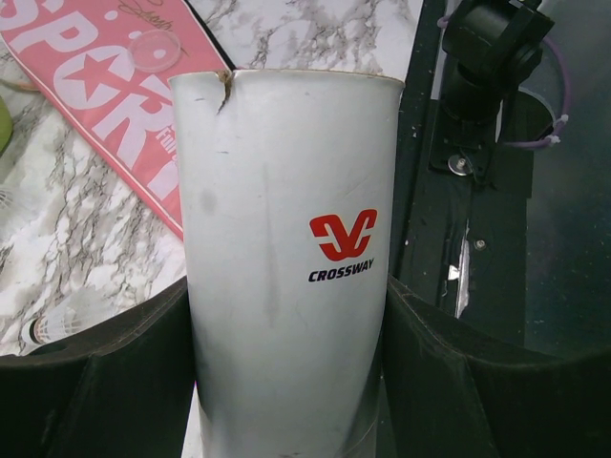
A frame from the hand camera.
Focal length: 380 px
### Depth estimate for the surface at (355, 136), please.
about 8.6 centimeters

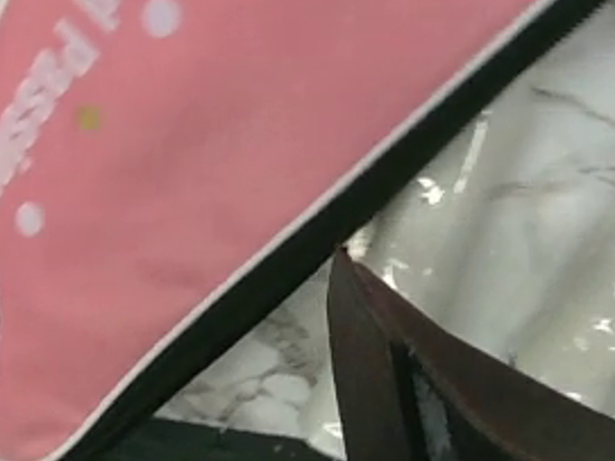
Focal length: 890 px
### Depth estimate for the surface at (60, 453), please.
about 29.1 centimeters

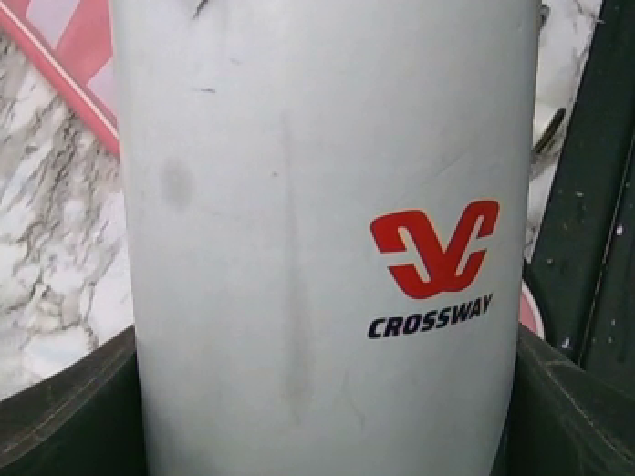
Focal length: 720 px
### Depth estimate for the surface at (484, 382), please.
about 10.1 centimeters

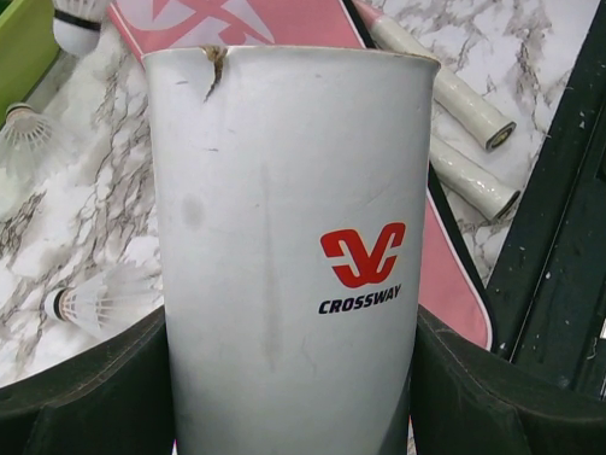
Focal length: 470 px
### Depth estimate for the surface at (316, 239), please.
about 8.6 centimeters

